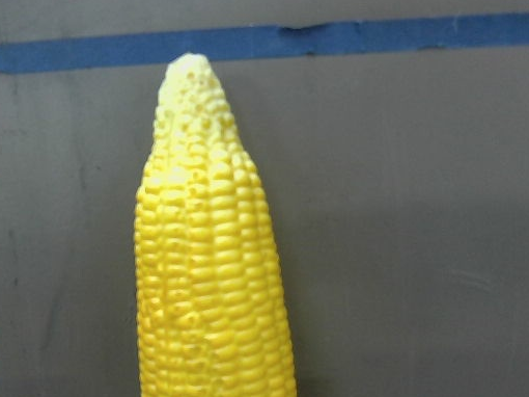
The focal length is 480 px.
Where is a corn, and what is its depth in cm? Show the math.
Location: (214, 327)
Endpoints: (136, 284), (280, 270)
Size in the image = sqrt((280 - 136)**2 + (284 - 270)**2) = 145 px
Actual size ~ 4.3 cm
Distance = focal length * actual size / size in the image = 480 * 4.3 / 145 = 14.2 cm
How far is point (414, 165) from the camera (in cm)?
16.2
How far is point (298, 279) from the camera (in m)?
0.171
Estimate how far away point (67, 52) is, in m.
0.162
